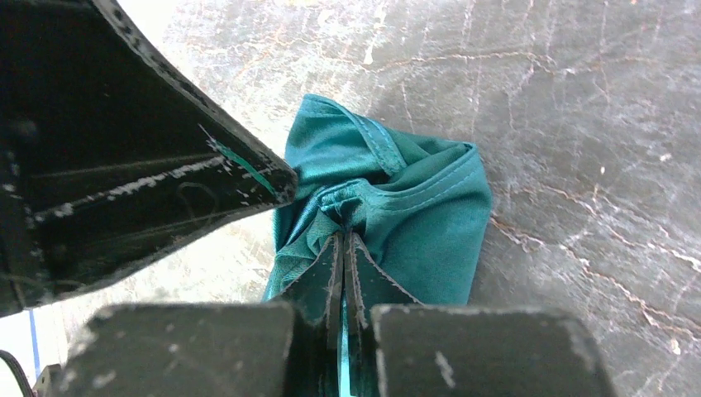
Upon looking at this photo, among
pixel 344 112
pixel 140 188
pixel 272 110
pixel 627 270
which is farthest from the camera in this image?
pixel 272 110

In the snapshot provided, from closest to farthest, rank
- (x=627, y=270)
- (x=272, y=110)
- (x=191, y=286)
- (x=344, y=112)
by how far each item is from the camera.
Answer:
(x=627, y=270)
(x=344, y=112)
(x=272, y=110)
(x=191, y=286)

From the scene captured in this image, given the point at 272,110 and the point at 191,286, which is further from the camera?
the point at 191,286

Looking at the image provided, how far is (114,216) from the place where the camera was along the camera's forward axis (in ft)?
0.28

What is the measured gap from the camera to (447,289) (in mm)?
131

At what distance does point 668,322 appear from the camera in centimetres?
10.2

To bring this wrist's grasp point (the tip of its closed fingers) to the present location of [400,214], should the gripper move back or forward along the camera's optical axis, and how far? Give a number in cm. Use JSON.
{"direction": "back", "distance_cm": 2.2}

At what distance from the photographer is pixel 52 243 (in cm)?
7.6

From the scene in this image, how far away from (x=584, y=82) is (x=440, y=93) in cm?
5.3

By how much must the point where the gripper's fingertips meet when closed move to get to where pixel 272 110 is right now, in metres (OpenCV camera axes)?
(-0.045, -0.071, 0.069)

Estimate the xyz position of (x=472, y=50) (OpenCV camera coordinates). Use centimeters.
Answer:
(5.2, -6.2, 14.9)

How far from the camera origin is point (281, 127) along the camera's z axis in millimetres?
211

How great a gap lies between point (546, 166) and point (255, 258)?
0.507ft

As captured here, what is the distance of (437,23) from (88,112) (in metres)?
0.14

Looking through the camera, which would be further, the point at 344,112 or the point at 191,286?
the point at 191,286

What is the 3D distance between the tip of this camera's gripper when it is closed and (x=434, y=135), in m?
0.06

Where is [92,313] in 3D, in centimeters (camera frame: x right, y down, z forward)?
(-23.3, 10.4, 32.3)

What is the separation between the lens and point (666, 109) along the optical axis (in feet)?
0.36

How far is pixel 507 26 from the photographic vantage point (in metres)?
0.14

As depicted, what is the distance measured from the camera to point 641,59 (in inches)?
4.52

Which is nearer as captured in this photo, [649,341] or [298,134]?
[649,341]

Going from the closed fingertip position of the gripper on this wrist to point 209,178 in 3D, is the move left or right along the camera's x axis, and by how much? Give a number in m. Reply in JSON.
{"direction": "left", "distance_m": 0.039}

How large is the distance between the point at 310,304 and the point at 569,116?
111mm

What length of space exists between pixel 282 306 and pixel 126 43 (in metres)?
0.07

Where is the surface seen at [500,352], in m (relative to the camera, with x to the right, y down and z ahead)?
(0.013, 0.013, 0.031)

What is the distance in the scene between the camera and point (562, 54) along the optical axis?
0.422ft

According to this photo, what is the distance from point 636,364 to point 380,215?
3.47 inches
